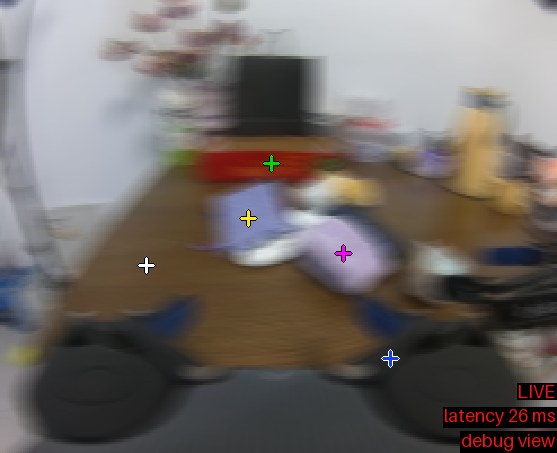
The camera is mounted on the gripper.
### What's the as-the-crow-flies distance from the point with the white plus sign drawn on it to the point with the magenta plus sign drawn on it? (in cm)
23.1

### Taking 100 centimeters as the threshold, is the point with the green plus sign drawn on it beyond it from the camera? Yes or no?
no

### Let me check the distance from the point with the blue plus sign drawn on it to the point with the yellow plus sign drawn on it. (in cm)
31.1

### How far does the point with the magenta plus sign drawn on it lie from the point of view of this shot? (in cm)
24.9

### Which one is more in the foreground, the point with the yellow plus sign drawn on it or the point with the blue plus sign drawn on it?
point with the blue plus sign drawn on it

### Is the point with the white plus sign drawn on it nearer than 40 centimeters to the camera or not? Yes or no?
yes

